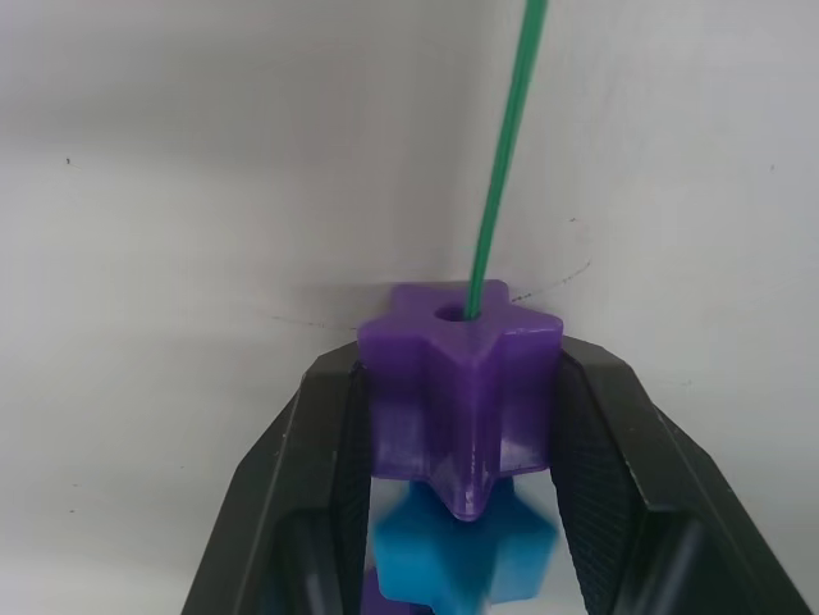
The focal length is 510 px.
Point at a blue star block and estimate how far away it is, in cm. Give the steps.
Position in the image: (442, 563)
Edges: (375, 552), (554, 544)
Apparent size = √((554 - 375)² + (552 - 544)²) = 179 px
Physical size ≈ 3.4 cm
Depth = focal length × physical size / apparent size = 510 × 3.4 / 179 = 9.7 cm
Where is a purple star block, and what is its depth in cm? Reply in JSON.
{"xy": [458, 390], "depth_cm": 7.3}
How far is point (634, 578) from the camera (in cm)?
6.1
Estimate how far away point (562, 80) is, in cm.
7.5
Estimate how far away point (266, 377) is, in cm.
10.0
